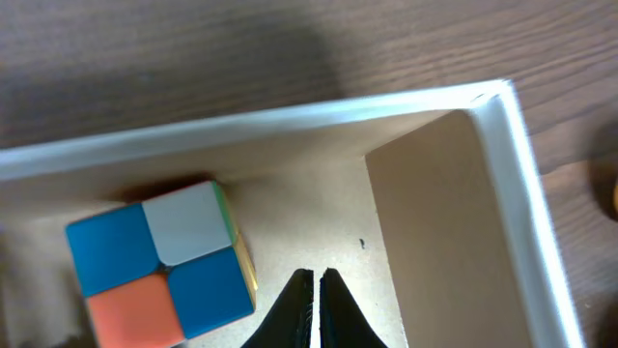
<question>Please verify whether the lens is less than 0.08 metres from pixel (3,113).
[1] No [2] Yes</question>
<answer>1</answer>
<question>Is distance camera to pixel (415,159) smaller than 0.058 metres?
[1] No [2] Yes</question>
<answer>1</answer>
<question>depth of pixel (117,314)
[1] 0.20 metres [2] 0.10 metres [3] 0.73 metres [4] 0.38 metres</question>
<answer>2</answer>
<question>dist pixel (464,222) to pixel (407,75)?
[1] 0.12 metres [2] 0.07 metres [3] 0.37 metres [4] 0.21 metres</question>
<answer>1</answer>
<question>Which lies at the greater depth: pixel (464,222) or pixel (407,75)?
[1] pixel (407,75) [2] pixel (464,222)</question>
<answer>1</answer>
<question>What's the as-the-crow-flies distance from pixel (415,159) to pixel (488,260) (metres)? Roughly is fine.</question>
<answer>0.04 metres</answer>
